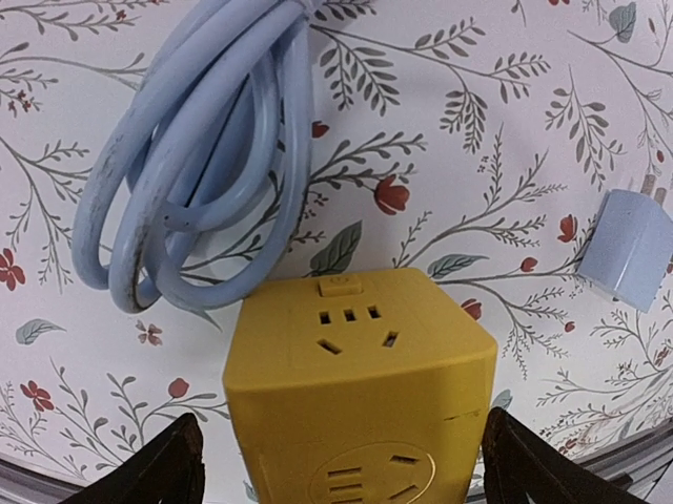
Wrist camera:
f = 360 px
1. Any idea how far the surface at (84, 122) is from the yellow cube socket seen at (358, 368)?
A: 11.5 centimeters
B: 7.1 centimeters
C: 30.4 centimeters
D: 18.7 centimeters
A
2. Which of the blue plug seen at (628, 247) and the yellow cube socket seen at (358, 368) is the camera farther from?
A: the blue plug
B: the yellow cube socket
A
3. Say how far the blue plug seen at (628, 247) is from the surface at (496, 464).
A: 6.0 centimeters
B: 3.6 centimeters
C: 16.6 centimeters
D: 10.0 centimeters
D
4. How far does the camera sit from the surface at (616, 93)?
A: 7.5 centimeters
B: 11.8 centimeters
B
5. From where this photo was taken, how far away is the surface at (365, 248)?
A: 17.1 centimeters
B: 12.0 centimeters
B
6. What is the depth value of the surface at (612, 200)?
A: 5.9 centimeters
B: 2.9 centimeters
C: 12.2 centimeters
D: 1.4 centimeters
C
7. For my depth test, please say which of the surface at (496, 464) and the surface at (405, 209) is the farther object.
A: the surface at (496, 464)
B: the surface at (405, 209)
B
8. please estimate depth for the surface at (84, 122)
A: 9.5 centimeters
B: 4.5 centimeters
A
